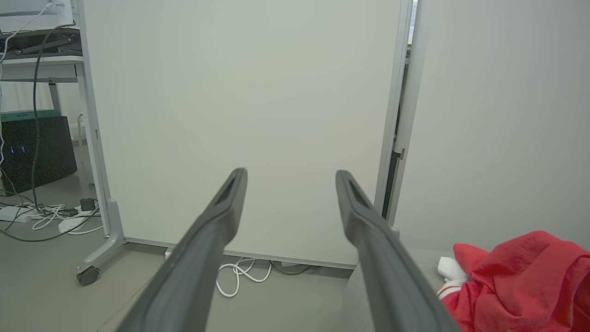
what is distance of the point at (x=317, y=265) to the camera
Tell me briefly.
81.5 centimetres.

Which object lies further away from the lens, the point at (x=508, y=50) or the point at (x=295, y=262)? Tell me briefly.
Probably the point at (x=295, y=262).

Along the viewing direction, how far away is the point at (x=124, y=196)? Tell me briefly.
That's 85.2 centimetres.

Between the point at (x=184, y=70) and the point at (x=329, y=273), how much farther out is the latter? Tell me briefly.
The point at (x=329, y=273) is farther by 17.1 centimetres.

